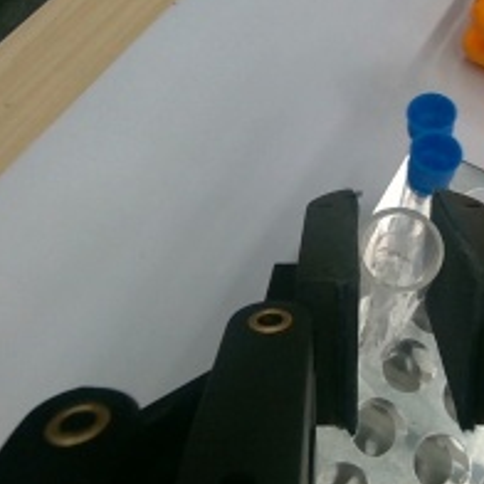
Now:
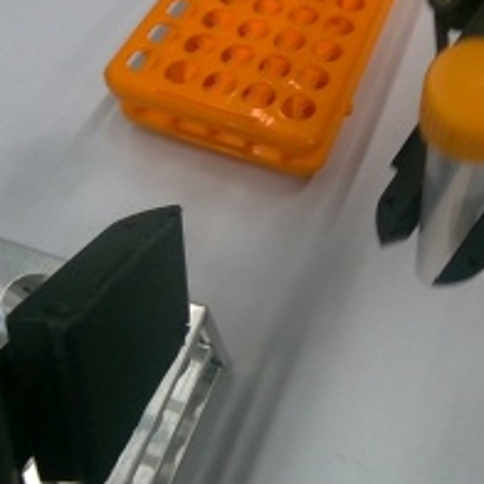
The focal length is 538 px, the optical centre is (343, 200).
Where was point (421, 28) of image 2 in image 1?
out of view
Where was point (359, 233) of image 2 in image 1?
out of view
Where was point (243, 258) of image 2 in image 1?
out of view
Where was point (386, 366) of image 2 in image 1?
out of view
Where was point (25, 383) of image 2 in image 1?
on the gripper
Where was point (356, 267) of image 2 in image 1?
out of view
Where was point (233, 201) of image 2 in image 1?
out of view
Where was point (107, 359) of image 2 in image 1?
on the gripper
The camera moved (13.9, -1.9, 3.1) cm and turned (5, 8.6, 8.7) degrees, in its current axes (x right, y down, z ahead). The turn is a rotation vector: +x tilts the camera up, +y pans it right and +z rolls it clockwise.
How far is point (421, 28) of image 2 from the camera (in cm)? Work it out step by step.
In image 1: out of view, so can't triangulate
Estimated depth ≈ 38.6 cm
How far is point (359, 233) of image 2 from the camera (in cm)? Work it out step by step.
In image 1: out of view, so can't triangulate
Estimated depth ≈ 29.9 cm
